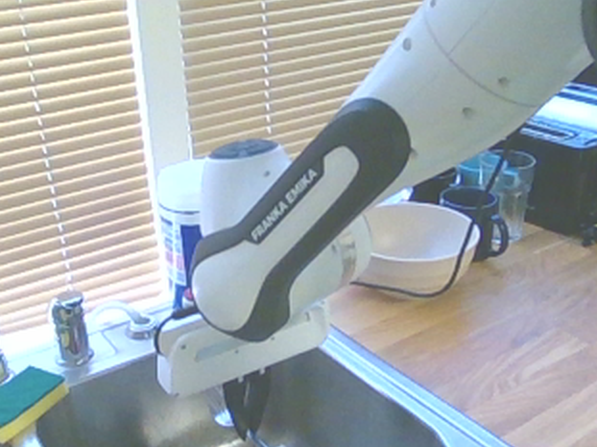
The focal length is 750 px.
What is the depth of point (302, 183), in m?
0.551
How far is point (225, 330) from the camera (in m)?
0.631
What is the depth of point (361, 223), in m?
0.690
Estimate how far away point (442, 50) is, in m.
0.497
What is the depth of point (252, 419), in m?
0.859
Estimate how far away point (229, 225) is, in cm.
72.0
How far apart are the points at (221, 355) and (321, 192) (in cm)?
30.7
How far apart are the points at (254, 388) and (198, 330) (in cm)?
12.3
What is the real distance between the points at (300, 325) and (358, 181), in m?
0.343
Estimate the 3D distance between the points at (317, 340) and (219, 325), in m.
0.253
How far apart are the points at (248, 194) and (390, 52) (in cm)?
22.3
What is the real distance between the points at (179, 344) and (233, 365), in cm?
7.7
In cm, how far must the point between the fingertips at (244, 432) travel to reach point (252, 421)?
2.6
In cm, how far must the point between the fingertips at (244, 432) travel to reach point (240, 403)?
5.6
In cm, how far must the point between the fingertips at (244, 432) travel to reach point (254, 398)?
5.6
